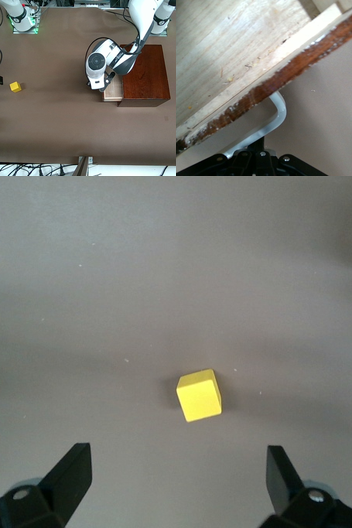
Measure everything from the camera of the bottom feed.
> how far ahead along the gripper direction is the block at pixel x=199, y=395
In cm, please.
22.0 cm.
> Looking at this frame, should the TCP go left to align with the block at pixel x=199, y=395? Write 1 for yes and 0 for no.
0
